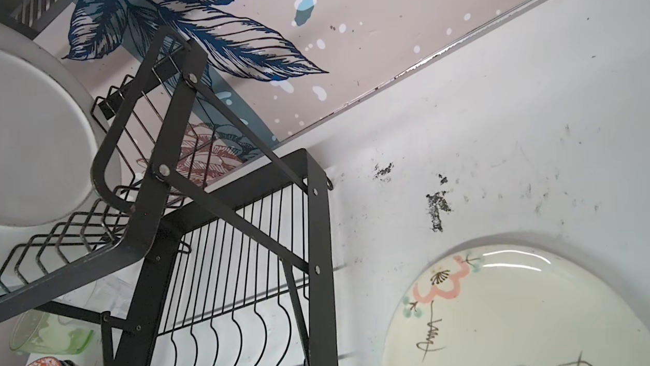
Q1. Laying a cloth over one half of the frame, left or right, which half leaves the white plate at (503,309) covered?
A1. right

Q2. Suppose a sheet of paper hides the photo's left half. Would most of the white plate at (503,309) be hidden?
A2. no

